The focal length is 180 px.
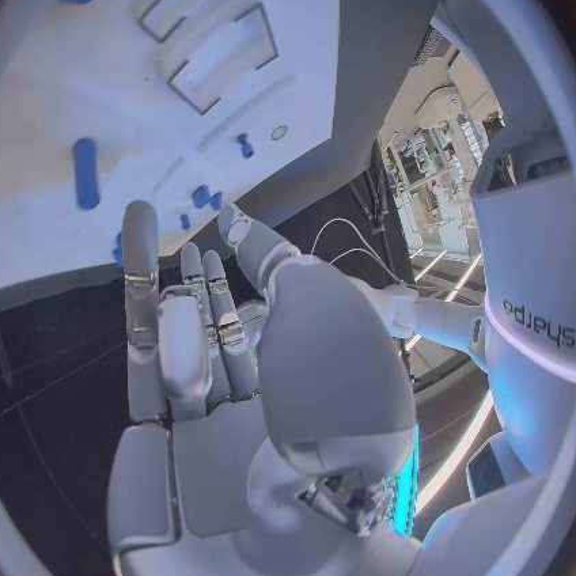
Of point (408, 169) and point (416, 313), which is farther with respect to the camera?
point (408, 169)

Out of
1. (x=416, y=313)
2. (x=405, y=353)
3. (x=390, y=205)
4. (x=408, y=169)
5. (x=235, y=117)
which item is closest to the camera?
(x=235, y=117)

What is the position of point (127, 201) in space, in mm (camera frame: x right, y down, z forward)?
(-171, -77, 141)

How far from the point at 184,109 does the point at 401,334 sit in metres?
0.53

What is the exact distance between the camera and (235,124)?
14.9 cm

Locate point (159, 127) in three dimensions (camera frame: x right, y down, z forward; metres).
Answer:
(-0.099, -0.105, 0.102)

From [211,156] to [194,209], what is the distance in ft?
0.36

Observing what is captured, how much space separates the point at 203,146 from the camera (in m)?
0.15

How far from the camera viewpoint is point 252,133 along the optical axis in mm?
175

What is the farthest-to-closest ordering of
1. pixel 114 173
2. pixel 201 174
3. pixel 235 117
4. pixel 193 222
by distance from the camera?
pixel 193 222 > pixel 201 174 > pixel 235 117 > pixel 114 173

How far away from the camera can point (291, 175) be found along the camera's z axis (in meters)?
0.36

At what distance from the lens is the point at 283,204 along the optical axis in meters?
0.52

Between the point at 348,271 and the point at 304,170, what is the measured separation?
46.7cm

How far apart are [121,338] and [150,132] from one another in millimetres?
838

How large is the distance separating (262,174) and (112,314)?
2.673 feet

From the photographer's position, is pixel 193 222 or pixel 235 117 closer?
pixel 235 117

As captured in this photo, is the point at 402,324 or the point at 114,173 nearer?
the point at 114,173

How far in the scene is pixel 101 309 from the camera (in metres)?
0.51

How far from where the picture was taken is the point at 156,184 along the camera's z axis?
15.5 centimetres

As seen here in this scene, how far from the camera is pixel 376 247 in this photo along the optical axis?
71.7 cm

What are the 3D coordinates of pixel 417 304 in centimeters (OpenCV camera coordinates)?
(34.0, 3.4, 41.7)

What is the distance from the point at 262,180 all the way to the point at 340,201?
497mm

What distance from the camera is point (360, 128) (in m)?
0.29
